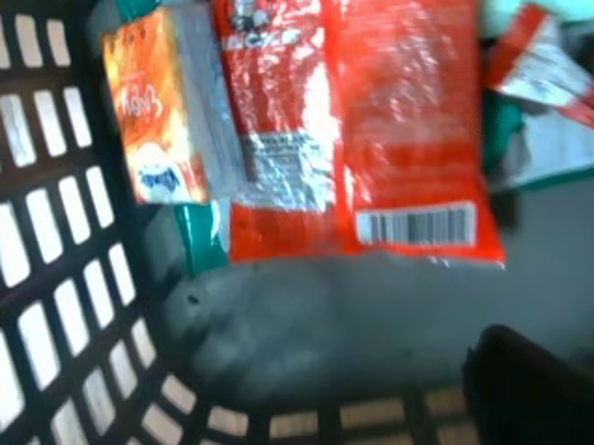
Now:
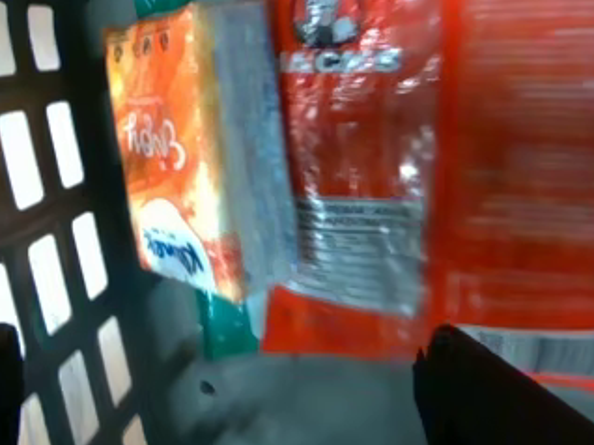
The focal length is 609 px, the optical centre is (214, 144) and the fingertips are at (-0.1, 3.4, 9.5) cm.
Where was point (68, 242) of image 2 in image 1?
[84, 185]
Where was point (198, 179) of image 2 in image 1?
[172, 120]
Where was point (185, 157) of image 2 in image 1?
[162, 108]
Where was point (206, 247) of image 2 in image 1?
[180, 166]
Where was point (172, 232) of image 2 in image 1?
[157, 163]
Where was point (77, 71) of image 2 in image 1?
[80, 67]
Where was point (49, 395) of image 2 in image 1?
[79, 284]
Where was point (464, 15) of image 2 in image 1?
[333, 2]
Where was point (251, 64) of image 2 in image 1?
[202, 46]
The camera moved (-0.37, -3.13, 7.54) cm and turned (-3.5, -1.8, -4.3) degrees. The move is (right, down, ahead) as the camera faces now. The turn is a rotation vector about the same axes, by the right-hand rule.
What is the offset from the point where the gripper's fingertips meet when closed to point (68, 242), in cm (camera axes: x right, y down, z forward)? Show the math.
Same point in image 1: (84, 185)
Lens distortion: small
Corrected for the turn = (84, 185) rotated by (3.5, 1.8, 4.3) degrees = (103, 139)
Parallax in y = 139 - 242 = -103 px
Pixels from centre = 139 - 144 = -5 px
Depth = (focal length · move down - pixels from centre · move ahead) / parallax = (609 · (-3.13) - (-5) · 7.54) / (-103) = (-1906.17 - (-37.7)) / (-103) = -1868.47 / (-103) = 18.1 cm
Right of the camera = (x - centre x) · depth / focal length = (68 - 214) · 18.1 / 609 = -4.3 cm
Down from the camera = (y - centre y) · depth / focal length = (242 - 144) · 18.1 / 609 = 2.9 cm
Offset = (right, down, depth) - fingertips = (-4.3, 2.9, 18.1) - (-0.1, 3.4, 9.5) = (-4.2, -0.5, 8.6) cm
Would closing now pinch that exact spot? no
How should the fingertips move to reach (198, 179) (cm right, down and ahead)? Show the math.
Same point in image 1: (172, 120)
Lens distortion: small
Corrected for the turn = (172, 120) rotated by (3.5, 1.8, 4.3) degrees = (194, 80)
Parallax in y = 80 - 179 = -99 px
Pixels from centre = 80 - 144 = -64 px
Depth = (focal length · move down - pixels from centre · move ahead) / parallax = (609 · (-3.13) - (-64) · 7.54) / (-99) = (-1906.17 - (-482.56)) / (-99) = -1423.61 / (-99) = 14.4 cm
Right of the camera = (x - centre x) · depth / focal length = (198 - 214) · 14.4 / 609 = -0.4 cm
Down from the camera = (y - centre y) · depth / focal length = (179 - 144) · 14.4 / 609 = 0.8 cm
Offset = (right, down, depth) - fingertips = (-0.4, 0.8, 14.4) - (-0.1, 3.4, 9.5) = (-0.3, -2.6, 4.9) cm
Would closing now pinch that exact spot? no
